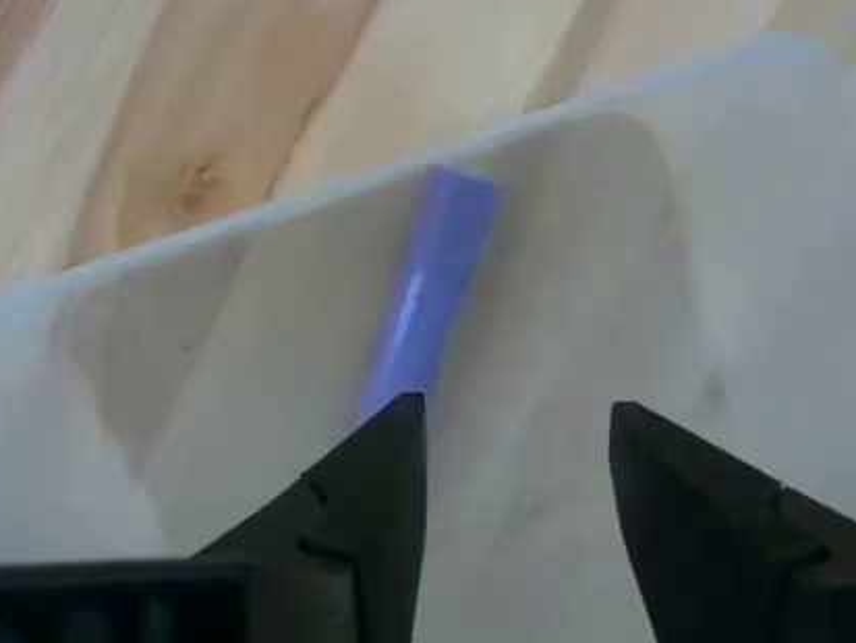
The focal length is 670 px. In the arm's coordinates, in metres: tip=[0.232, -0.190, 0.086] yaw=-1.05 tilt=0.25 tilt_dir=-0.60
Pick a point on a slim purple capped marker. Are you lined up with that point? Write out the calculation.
Slim purple capped marker: pixel (428, 289)
Going straight down, the gripper lands at: (438, 312)
Error right in the image ≈ -0.003 m
Error up in the image ≈ 0.007 m
Image right, in the arm's axes = (cos(yaw), sin(yaw)) = (cos(-1.05), sin(-1.05)) = (0.498, -0.867)
Image up, in the arm's axes = (-sin(yaw), cos(yaw)) = (0.867, 0.498)
Move = error right × image right + error up × image up = -0.003 × (0.498, -0.867) + 0.007 × (0.867, 0.498) = (0.005, 0.006) m
Target = tip + move = (0.232, -0.190) + (0.005, 0.006) = (0.237, -0.184) m
Length of the move = √(0.005² + 0.006²) = 0.008 m
Lined up (within 0.02 m)? 0.008 < 0.02, so yes
